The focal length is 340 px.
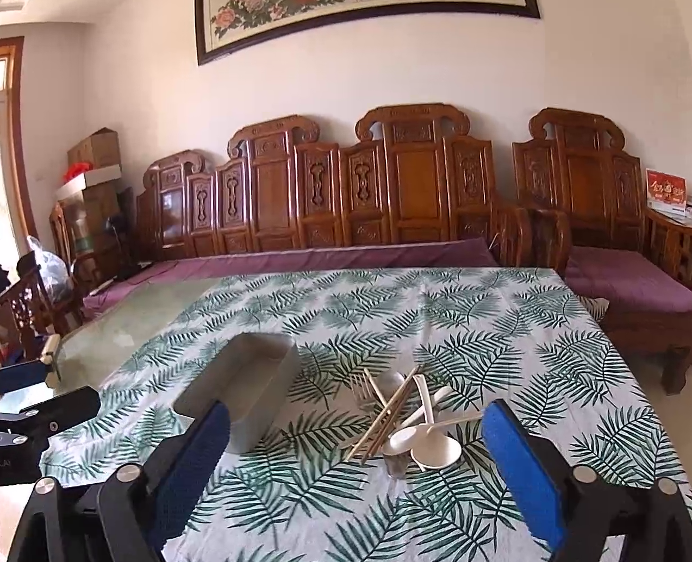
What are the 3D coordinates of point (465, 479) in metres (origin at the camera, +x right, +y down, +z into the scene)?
(0.127, 0.209, 0.294)

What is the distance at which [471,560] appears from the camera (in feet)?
0.673

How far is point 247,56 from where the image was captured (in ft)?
4.832

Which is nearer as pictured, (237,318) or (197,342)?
(197,342)

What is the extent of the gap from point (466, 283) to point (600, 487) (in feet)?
2.412

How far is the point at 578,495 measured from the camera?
55 mm

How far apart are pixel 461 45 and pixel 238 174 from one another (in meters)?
1.307

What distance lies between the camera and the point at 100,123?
1.816m

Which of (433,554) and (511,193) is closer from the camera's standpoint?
(433,554)

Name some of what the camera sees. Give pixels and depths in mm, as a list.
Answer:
- leaf-printed tablecloth [359, 544]: 243 mm

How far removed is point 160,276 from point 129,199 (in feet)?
2.761

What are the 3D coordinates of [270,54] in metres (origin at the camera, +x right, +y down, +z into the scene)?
(-0.400, -1.209, 1.448)

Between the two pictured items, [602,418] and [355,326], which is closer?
[602,418]

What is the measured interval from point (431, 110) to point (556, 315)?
1.152 m

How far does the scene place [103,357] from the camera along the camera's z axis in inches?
24.94

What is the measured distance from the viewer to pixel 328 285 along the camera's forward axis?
841 mm

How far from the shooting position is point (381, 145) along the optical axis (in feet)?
4.783

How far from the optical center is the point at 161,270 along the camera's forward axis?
1.679m
